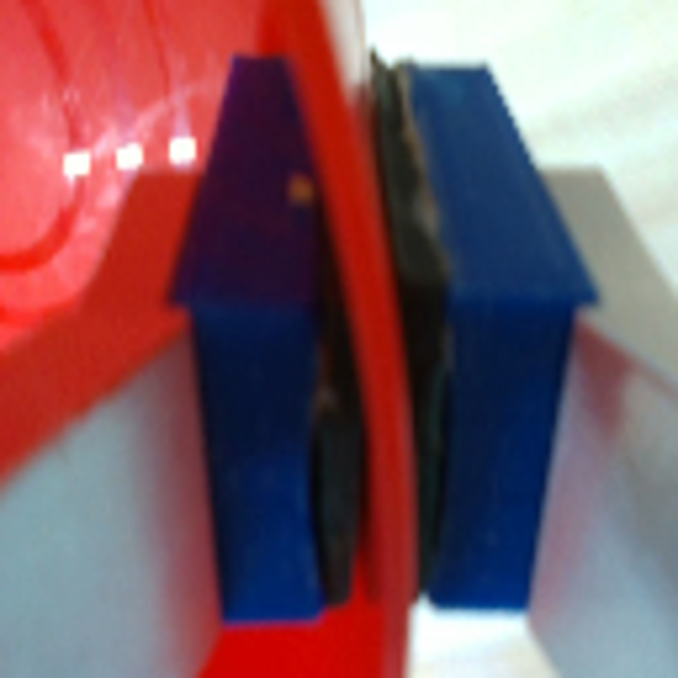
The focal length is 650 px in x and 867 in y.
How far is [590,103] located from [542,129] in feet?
0.045

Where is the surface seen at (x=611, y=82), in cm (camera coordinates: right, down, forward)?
(7.6, -5.4, 18.5)

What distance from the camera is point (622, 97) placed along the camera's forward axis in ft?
0.614

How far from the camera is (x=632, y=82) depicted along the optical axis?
185 mm

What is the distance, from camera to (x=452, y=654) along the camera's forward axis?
0.980ft

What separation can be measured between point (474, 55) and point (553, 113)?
27 millimetres

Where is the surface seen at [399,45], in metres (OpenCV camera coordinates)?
(0.016, -0.060, 0.179)

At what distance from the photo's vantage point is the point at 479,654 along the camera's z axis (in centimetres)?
29.9

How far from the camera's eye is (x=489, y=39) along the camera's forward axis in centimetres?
17.9

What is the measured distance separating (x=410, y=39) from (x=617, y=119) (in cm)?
6.3

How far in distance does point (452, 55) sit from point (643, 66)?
0.175 feet

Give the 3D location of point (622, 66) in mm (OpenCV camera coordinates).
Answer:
(78, -56, 183)

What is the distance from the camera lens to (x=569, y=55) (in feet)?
0.594

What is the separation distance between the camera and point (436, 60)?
181 millimetres

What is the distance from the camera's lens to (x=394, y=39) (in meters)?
0.178

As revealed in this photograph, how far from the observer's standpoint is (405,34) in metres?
0.178
